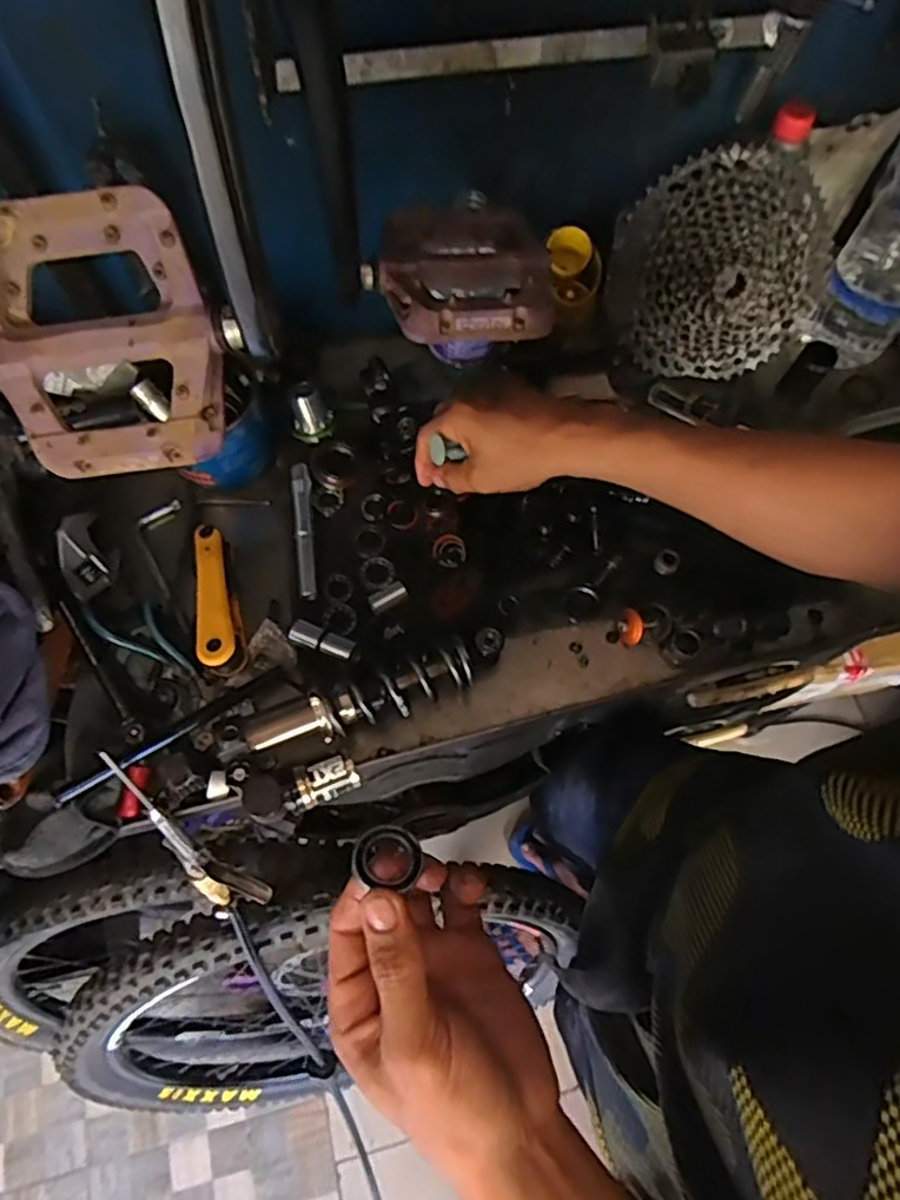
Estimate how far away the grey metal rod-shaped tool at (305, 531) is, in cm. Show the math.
Opposite edges: (300, 463), (307, 601)
Physical size across the line of sight ≈ 12.4 cm
Size in the image = √((307 - 300)² + (601 - 463)²) = 138 px
Focal length ≈ 680 px
Distance from the camera = focal length · physical size / size in the image = 680 · 12.4 / 138 = 61.1 cm
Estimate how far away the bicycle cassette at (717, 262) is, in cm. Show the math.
Opposite edges: (718, 146), (717, 382)
Physical size across the line of sight ≈ 21.5 cm
Size in the image = √((718 - 717)² + (382 - 146)²) = 236 px
Distance from the camera = focal length · physical size / size in the image = 680 · 21.5 / 236 = 61.9 cm
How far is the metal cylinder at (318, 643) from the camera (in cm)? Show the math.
Opposite edges: (289, 629), (354, 653)
Physical size across the line of sight ≈ 5.8 cm
Size in the image = √((354 - 289)² + (653 - 629)²) = 69 px
Distance from the camera = focal length · physical size / size in the image = 680 · 5.8 / 69 = 57.2 cm
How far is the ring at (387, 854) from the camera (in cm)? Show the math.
Opposite edges: (351, 859), (424, 859)
Physical size across the line of sight ≈ 3.3 cm
Size in the image = 424 - 351 = 73 px
Distance from the camera = focal length · physical size / size in the image = 680 · 3.3 / 73 = 30.7 cm
